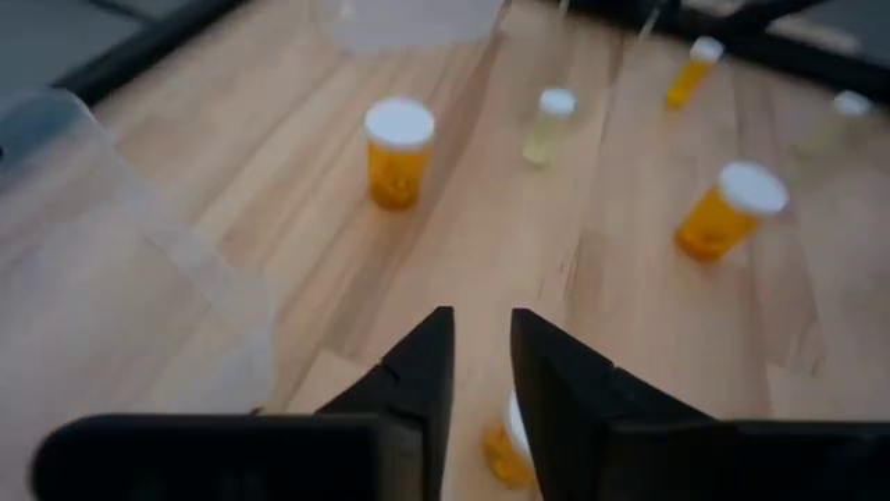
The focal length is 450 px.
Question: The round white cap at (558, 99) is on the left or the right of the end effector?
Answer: Going by the photo, right.

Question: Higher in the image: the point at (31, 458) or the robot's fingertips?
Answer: The robot's fingertips are higher in the image.

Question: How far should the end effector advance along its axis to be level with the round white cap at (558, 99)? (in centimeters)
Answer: It's 26.1cm.

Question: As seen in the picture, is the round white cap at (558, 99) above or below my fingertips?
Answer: In the picture, the round white cap at (558, 99) is above the fingertips.

